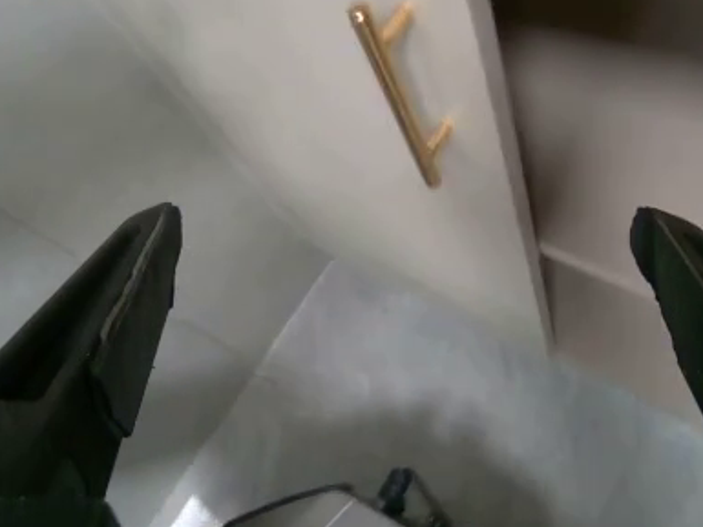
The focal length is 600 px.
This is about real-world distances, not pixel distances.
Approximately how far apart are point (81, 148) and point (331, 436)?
59.6 centimetres

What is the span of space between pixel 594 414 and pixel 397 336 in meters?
0.319

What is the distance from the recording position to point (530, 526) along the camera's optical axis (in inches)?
31.97

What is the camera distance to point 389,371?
976mm

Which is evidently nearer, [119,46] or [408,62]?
[408,62]

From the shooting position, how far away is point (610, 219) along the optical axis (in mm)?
527

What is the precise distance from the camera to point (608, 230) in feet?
1.724

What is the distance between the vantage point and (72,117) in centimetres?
58.2

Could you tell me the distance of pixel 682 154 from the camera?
51.3 cm

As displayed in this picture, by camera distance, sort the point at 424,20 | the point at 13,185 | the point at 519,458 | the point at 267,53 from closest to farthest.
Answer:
the point at 424,20, the point at 267,53, the point at 13,185, the point at 519,458

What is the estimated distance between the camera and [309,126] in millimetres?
473

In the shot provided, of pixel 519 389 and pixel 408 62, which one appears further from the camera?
pixel 519 389

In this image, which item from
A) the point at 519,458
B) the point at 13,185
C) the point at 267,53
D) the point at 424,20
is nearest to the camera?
the point at 424,20

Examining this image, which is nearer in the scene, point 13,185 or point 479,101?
point 479,101

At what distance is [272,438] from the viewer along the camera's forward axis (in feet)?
3.366

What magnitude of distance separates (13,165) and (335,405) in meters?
0.613

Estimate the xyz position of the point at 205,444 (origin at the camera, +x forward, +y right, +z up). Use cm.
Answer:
(104.0, -24.5, -30.6)

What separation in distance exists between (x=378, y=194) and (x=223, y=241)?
1.142 feet

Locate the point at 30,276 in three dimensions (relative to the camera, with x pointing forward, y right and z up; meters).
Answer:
(0.622, -0.326, -0.013)

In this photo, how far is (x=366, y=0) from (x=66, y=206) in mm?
456

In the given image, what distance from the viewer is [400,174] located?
446 millimetres

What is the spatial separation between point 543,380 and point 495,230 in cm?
51.0

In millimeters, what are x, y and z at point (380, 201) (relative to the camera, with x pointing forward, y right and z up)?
(525, 27, 54)
